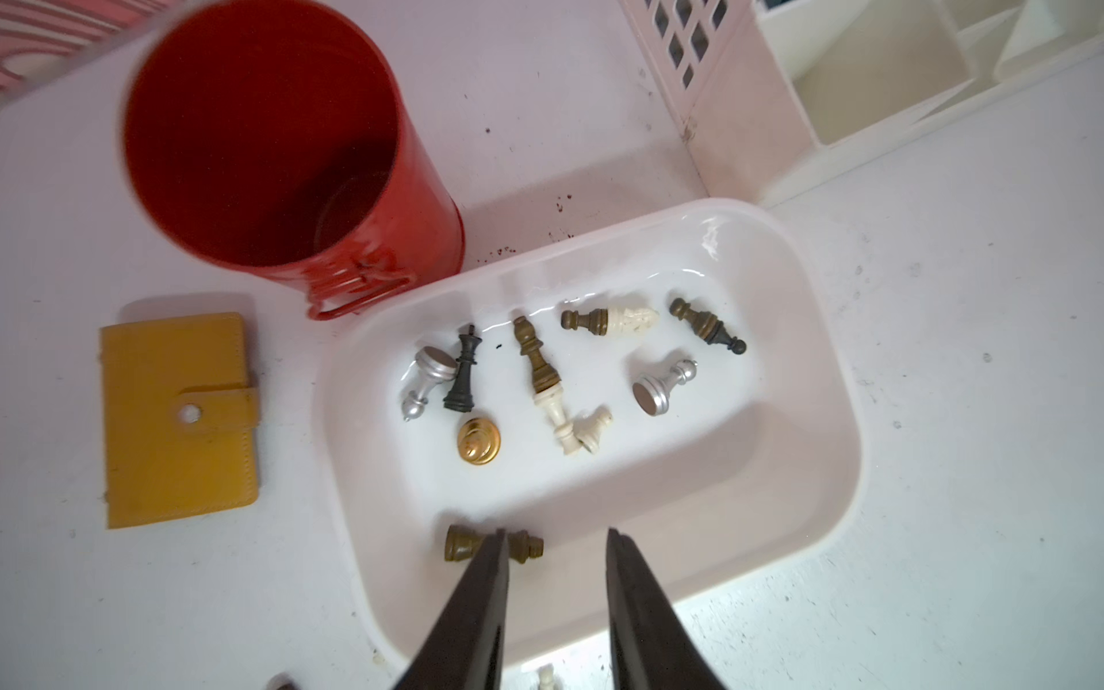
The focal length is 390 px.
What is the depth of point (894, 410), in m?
0.250
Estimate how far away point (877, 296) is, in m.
0.256
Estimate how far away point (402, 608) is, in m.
0.178
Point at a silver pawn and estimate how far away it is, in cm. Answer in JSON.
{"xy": [434, 363], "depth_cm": 21.9}
